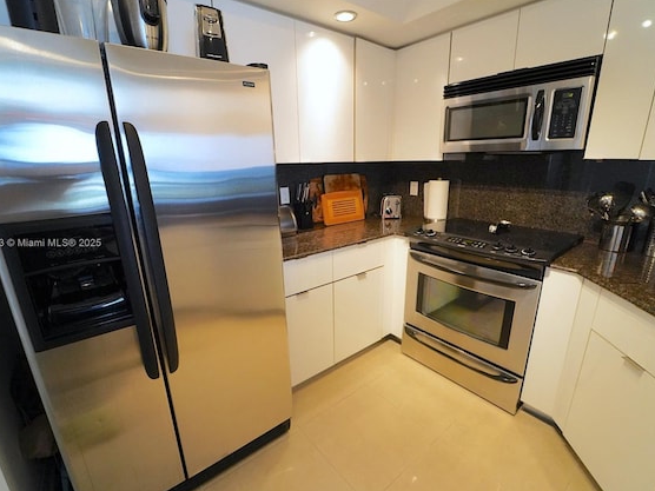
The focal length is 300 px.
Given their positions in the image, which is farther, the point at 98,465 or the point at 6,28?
the point at 98,465

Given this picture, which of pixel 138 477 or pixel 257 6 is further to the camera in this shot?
pixel 257 6

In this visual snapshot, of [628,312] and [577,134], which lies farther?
[577,134]

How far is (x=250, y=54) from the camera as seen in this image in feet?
5.06

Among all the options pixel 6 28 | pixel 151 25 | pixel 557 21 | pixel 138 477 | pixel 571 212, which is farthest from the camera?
pixel 571 212

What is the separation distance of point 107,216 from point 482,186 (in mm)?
2241

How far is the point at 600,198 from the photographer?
1.63 metres

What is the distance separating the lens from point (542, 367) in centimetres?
159

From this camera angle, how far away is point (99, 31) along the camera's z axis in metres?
1.00

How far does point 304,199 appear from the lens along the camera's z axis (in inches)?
87.4

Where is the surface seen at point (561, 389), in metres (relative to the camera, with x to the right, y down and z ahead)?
(1.18, 0.72, 1.54)

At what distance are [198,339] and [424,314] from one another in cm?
145

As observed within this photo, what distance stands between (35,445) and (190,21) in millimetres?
1811

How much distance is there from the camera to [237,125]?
3.73ft

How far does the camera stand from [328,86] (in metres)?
1.88

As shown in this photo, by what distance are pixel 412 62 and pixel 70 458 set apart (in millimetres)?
2674

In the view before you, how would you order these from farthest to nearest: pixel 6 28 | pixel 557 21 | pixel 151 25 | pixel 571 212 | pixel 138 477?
pixel 571 212
pixel 557 21
pixel 138 477
pixel 151 25
pixel 6 28

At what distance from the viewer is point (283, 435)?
1.65 meters

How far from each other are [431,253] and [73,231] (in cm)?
173

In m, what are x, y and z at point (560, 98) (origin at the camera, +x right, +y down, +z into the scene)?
(1.15, -0.73, 1.50)

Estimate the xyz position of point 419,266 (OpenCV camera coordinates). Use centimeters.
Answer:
(60, 14, 199)

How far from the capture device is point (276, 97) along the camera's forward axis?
1676mm

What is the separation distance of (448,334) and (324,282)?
0.87 metres
